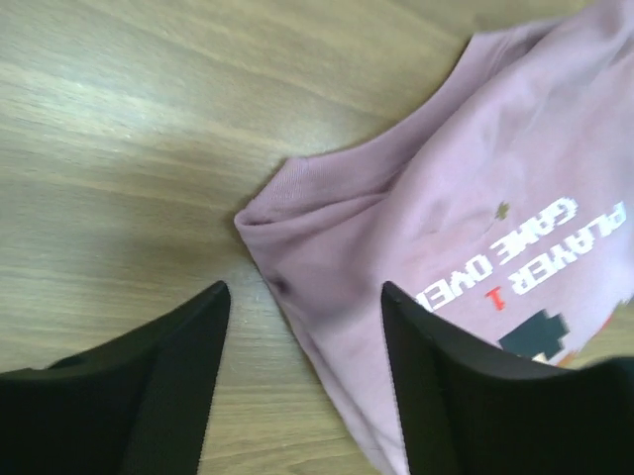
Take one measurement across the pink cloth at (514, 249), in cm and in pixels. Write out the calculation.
True size ~ 17.8 cm
Opposite edges: (420, 108), (580, 348)
Apparent size = sqrt((580 - 420)**2 + (348 - 108)**2) = 288 px
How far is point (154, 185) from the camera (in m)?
0.175
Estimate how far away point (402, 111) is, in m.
0.214
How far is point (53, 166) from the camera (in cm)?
16.0
